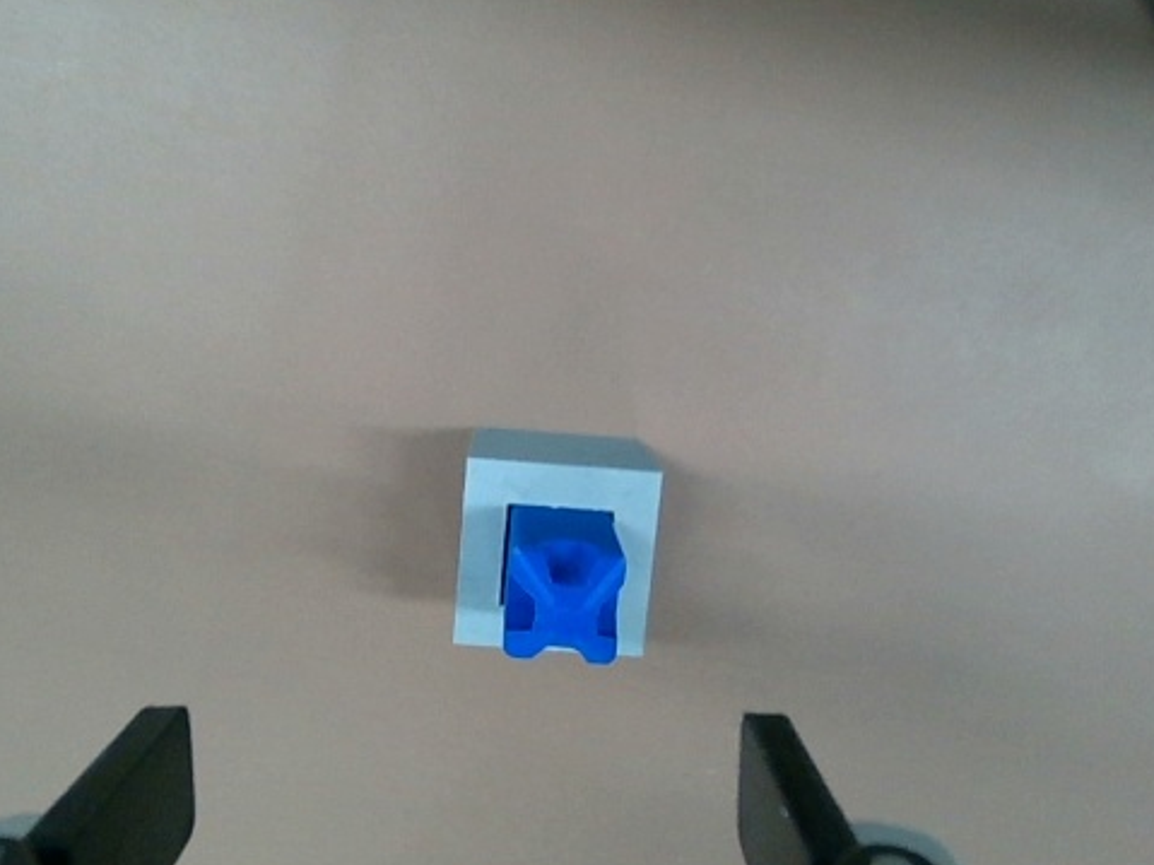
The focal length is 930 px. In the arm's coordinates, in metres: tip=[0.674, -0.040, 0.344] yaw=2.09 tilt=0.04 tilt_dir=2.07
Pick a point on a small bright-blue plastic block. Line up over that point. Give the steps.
Small bright-blue plastic block: pixel (564, 565)
Spot straight below the gripper: (501, 408)
Gap right in the image ≈ 0.025 m
Gap up in the image ≈ -0.044 m
Image right, in the arm's axes = (cos(yaw), sin(yaw)) = (cos(2.09), sin(2.09)) = (-0.496, 0.868)
Image up, in the arm's axes = (-sin(yaw), cos(yaw)) = (-0.868, -0.496)
Move = gap right × image right + gap up × image up = 0.025 × (-0.496, 0.868) + (-0.044) × (-0.868, -0.496) = (0.026, 0.044) m
New position = tip + move = (0.674, -0.040) + (0.026, 0.044) = (0.700, 0.004) m
Distance to move = √(0.026² + 0.044²) = 0.051 m
Lined up already (within 0.02 m)? 0.051 ≥ 0.02, so no
